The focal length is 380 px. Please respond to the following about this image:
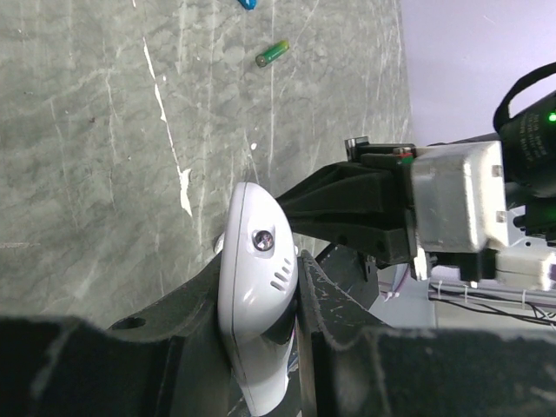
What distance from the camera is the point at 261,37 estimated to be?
0.324 m

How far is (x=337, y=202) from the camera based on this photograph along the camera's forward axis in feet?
0.766

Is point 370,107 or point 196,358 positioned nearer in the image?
point 196,358

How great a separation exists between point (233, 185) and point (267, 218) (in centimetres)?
19.6

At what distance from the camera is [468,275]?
0.161 m

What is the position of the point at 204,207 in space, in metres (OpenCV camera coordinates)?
(-0.052, -0.001, 0.267)

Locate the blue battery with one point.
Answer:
(248, 3)

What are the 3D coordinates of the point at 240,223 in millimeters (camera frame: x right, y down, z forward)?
(-10, 4, 98)

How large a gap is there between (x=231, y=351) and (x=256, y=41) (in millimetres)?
284

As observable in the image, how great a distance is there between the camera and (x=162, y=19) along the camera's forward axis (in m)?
0.238

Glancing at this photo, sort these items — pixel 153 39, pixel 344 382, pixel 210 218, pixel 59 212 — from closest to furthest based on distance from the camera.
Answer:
pixel 344 382 → pixel 59 212 → pixel 153 39 → pixel 210 218

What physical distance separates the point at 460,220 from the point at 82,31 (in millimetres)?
205

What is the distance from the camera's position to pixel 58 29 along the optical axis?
0.186 metres

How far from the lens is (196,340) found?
7.1cm

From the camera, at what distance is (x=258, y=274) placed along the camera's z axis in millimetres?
93

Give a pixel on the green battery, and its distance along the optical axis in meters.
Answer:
(272,54), 0.321 meters

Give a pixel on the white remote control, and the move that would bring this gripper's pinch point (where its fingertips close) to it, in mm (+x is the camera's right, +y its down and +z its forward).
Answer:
(258, 287), offset (-2, 1, -57)

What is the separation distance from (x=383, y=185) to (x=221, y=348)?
5.40 inches

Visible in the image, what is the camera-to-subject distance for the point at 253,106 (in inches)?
12.37

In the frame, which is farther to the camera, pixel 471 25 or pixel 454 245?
pixel 471 25
